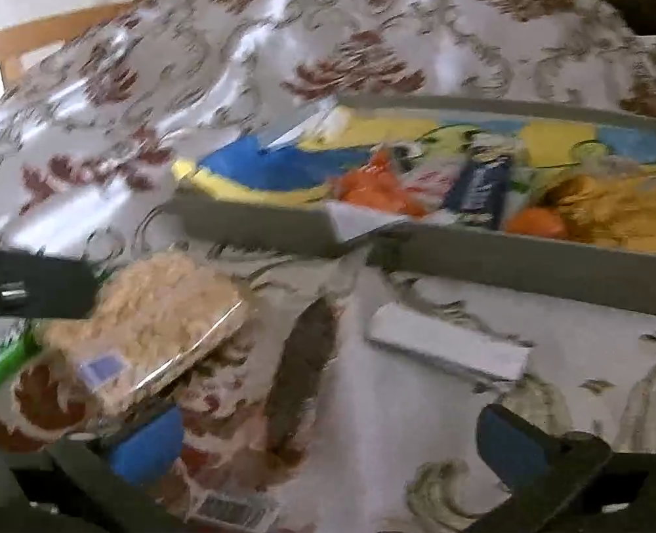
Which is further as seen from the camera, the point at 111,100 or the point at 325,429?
the point at 111,100

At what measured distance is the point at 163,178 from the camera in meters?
0.37

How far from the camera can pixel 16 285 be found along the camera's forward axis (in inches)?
4.06

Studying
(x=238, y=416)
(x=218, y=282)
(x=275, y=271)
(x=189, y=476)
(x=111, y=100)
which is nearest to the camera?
(x=189, y=476)

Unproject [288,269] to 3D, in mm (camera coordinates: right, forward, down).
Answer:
(-21, 263, 2)

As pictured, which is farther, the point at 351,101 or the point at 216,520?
the point at 351,101

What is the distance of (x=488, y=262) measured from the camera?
0.23 m

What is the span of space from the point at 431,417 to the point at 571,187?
6.32 inches

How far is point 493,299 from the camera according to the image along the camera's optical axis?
222mm

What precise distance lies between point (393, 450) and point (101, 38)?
701mm

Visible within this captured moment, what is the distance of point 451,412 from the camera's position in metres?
0.18

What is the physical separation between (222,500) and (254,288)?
12.1 cm

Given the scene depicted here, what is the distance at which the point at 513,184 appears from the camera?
12.78 inches

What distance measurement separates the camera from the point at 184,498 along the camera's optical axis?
6.35 inches

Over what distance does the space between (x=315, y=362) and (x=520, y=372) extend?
0.278ft

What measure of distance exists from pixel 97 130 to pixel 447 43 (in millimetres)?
415

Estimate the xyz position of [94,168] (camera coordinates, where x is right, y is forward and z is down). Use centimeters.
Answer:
(-21.5, 40.5, -9.2)

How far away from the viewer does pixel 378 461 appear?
0.17m

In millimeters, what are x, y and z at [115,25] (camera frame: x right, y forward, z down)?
(-339, 660, -390)

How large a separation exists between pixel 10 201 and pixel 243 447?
310 millimetres

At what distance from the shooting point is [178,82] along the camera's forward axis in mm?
538

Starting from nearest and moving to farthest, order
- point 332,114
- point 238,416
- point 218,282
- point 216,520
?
point 216,520 < point 238,416 < point 218,282 < point 332,114

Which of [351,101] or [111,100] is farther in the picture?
[111,100]
